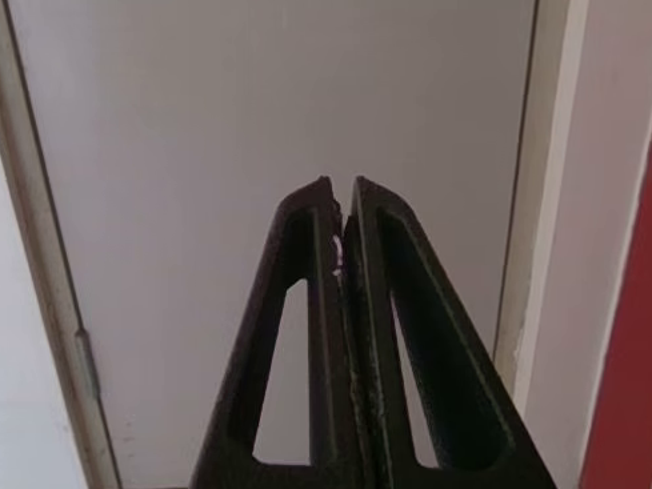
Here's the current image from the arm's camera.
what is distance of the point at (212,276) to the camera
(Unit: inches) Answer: 39 in
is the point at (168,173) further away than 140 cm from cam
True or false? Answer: false
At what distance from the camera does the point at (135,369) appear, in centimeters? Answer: 107 cm
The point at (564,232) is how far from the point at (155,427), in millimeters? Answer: 567 mm
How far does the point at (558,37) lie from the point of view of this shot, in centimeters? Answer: 86 cm
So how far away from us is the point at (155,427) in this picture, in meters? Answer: 1.13 m
